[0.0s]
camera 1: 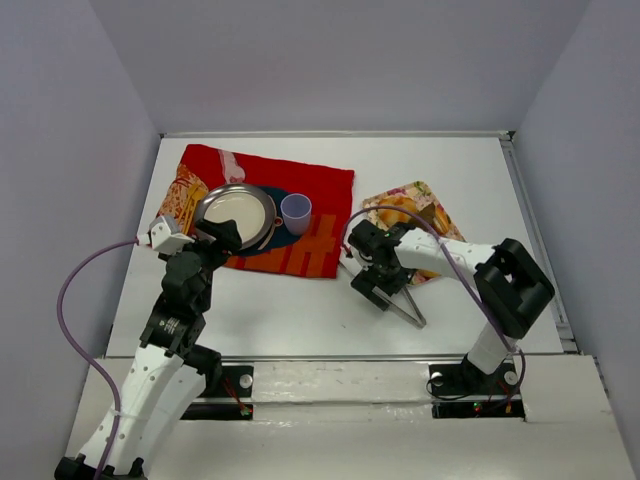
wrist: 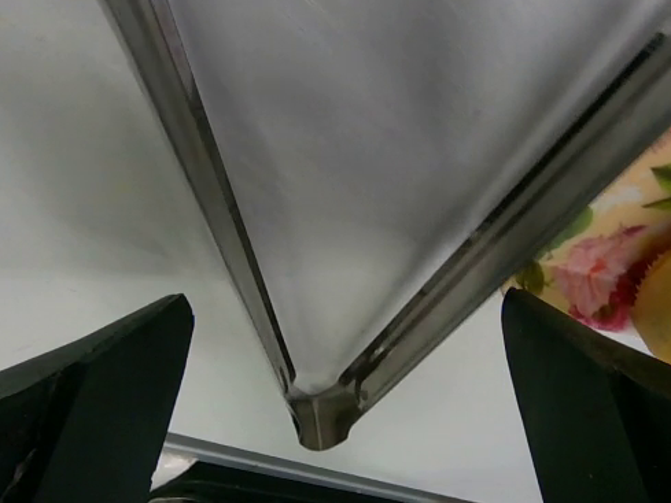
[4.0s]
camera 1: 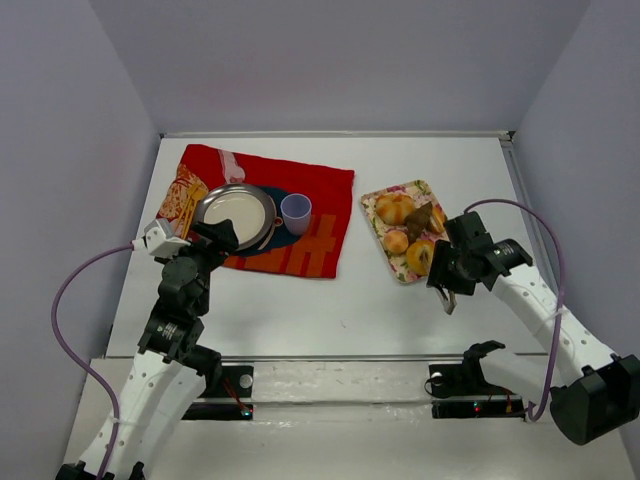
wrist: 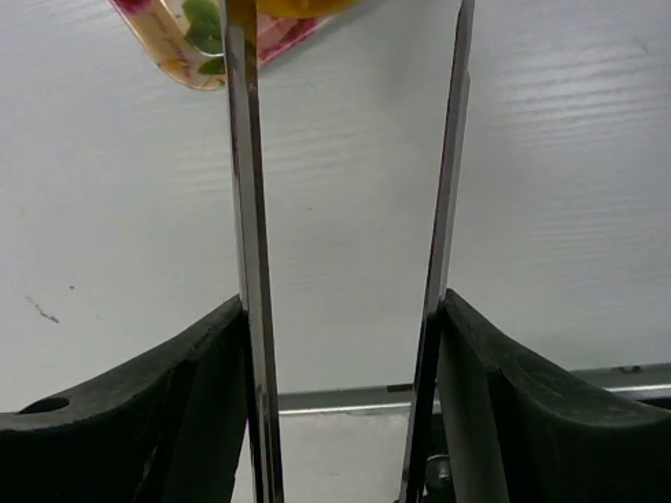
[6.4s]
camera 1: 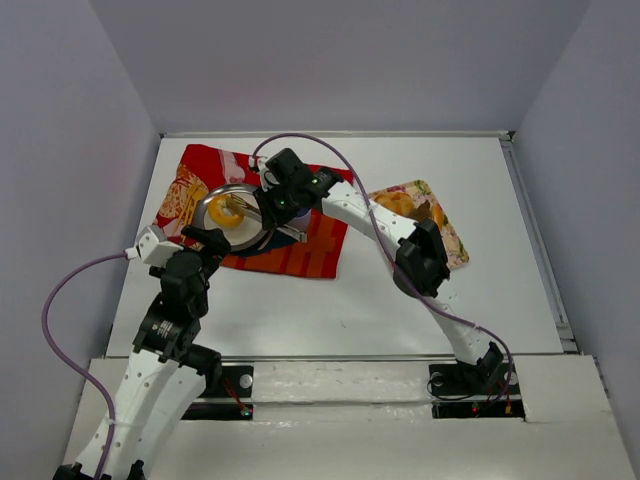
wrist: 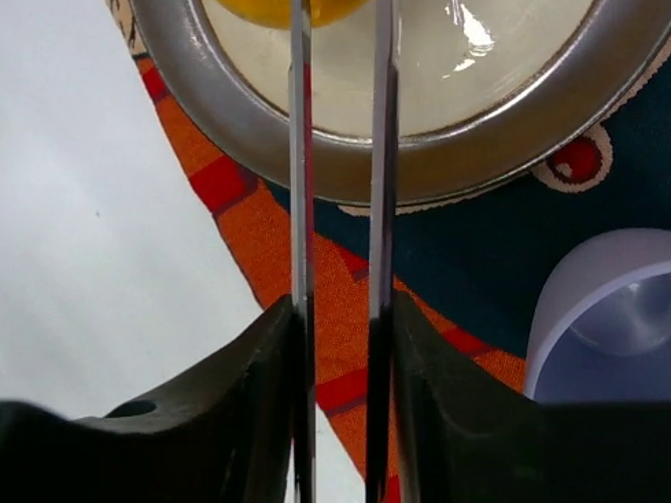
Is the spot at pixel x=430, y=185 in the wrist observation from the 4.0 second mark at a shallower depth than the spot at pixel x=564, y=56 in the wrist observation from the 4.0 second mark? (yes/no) no
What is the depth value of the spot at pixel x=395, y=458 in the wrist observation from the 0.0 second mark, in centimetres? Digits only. 31.0
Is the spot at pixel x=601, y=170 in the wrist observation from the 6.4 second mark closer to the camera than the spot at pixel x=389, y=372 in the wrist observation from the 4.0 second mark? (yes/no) yes
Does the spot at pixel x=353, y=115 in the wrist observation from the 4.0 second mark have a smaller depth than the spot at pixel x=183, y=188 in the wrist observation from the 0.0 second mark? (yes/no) no
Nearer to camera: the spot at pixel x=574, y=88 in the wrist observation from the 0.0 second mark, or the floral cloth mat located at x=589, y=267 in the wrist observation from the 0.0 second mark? spot at pixel x=574, y=88 in the wrist observation from the 0.0 second mark
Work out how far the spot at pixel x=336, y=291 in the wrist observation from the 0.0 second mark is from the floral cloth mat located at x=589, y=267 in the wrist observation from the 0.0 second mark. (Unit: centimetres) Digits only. 7.7
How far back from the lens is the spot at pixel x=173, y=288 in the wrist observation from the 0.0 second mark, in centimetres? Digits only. 16.2
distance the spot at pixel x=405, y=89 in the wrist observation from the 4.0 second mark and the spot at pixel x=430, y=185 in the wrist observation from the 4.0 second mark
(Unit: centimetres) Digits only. 4.3
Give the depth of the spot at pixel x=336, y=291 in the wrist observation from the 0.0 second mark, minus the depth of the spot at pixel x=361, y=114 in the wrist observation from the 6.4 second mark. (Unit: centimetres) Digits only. -4.8
